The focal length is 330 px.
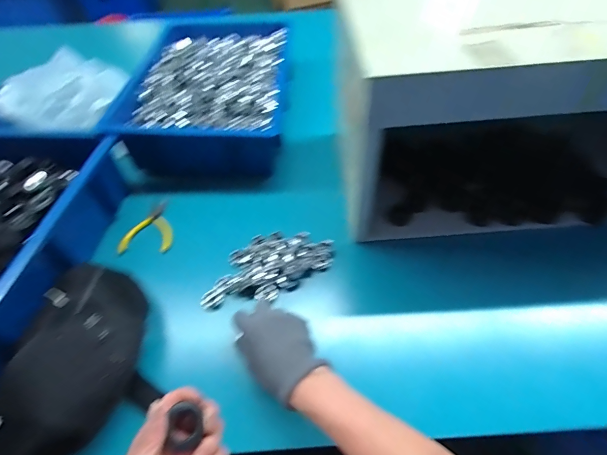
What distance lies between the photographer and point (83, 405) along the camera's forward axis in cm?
34.8

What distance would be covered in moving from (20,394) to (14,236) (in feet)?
0.790

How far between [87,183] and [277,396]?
1.326ft

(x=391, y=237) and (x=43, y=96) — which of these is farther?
(x=43, y=96)

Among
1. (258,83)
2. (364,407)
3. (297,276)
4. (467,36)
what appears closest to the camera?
(364,407)

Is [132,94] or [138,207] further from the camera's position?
[132,94]

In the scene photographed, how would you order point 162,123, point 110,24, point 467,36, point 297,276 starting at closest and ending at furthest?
point 467,36 → point 297,276 → point 162,123 → point 110,24

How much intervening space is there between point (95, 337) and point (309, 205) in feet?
1.363

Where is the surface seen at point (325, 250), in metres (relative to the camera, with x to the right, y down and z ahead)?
(0.034, 0.036, 0.518)

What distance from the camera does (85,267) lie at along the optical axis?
47.0 cm

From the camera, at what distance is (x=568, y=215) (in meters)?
0.534

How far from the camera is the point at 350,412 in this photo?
0.324 m

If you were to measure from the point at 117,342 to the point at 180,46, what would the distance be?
67.8 cm

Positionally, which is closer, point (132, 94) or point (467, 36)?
point (467, 36)

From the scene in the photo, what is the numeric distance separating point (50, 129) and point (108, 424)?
0.589 m

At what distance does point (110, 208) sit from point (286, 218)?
0.308 m

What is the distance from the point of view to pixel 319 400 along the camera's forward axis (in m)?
0.334

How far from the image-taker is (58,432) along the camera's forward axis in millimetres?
335

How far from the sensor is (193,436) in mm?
294

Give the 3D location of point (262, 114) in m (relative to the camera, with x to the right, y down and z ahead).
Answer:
(-0.079, -0.219, 0.647)

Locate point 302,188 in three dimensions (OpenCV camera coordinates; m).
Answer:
(-0.003, -0.078, 0.659)

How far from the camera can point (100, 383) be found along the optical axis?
36.1cm

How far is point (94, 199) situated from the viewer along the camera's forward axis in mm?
510
